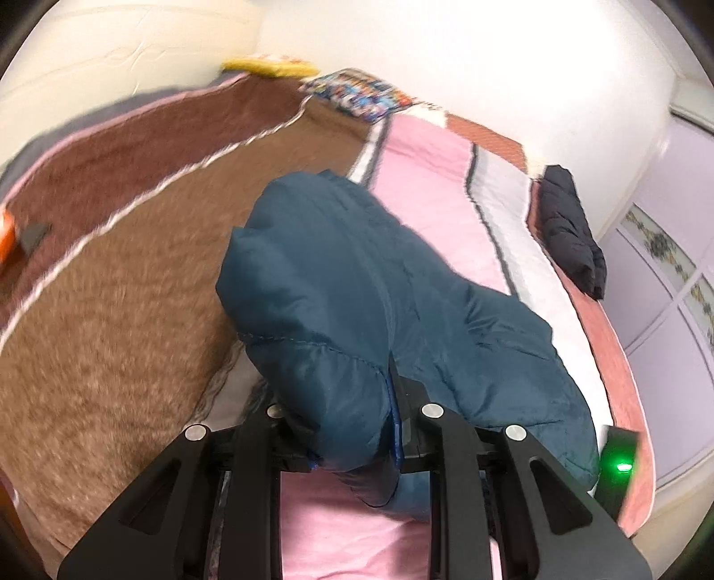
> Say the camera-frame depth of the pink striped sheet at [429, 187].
roughly 756 millimeters
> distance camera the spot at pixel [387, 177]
roughly 681 millimeters
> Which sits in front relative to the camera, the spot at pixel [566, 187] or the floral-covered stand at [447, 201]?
not in the image
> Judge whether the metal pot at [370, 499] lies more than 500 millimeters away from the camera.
metal pot not visible
